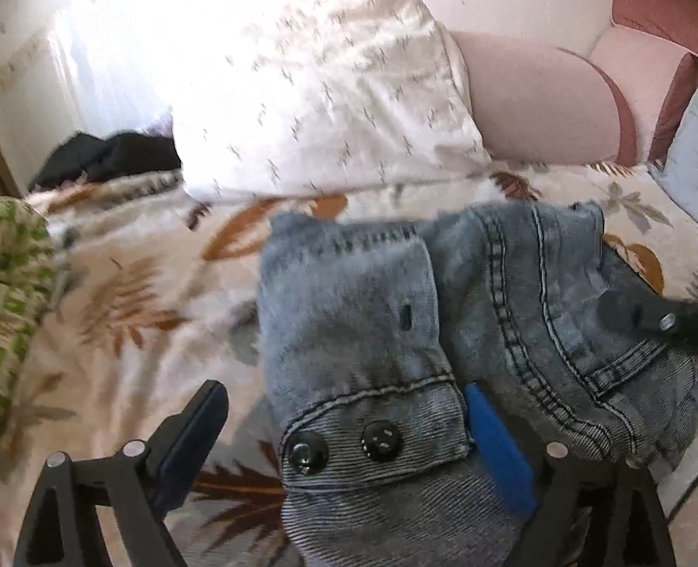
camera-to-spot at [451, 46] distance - 13.1 in
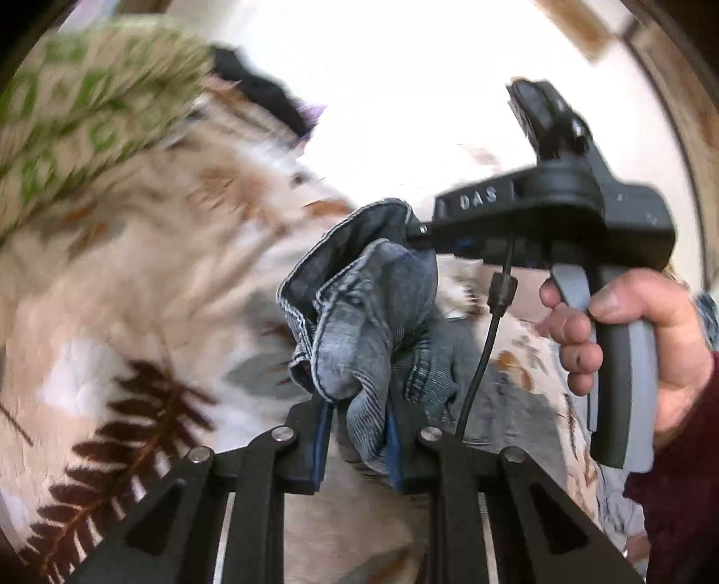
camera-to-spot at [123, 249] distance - 5.2 in
